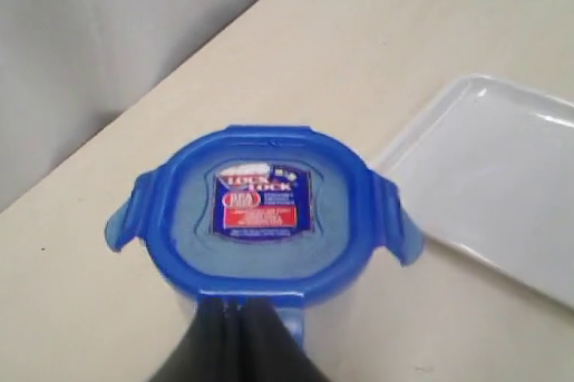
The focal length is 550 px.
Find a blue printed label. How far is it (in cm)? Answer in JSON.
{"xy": [262, 198], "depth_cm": 19.3}
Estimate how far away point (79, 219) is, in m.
0.434
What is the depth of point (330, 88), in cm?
50.7
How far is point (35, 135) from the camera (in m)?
0.447
